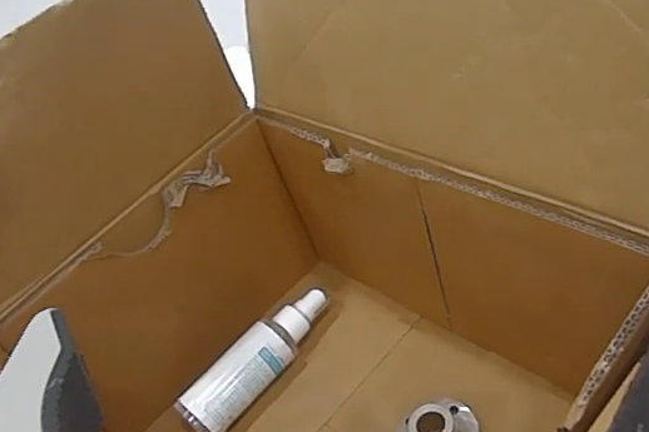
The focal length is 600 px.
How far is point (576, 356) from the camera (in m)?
0.352
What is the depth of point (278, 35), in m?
0.371
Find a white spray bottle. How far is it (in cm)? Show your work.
Pixel: (251, 376)
Edge pixels: (191, 426), (325, 293)
Span in pixels = √((325 − 191)² + (426 − 293)²) = 189 px
Physical span ≈ 13.8 cm
Distance from the camera = focal length × physical span ÷ span in pixels = 600 × 13.8 ÷ 189 = 43.8 cm
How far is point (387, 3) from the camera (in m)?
0.307
